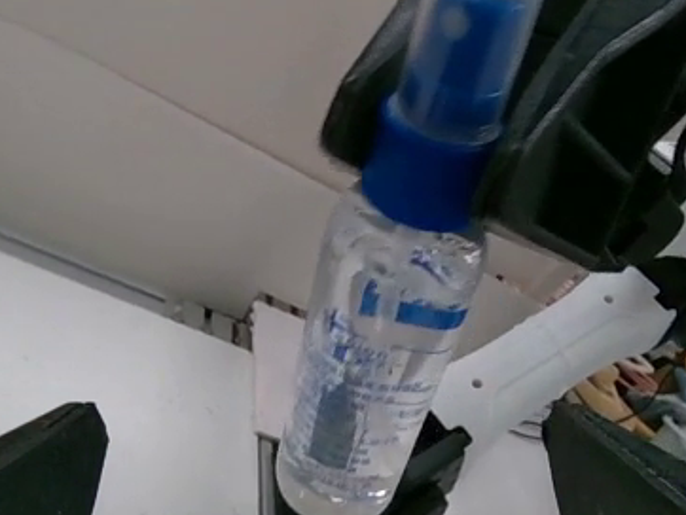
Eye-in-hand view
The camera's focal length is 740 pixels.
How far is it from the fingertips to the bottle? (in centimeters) approximately 4.0 centimetres
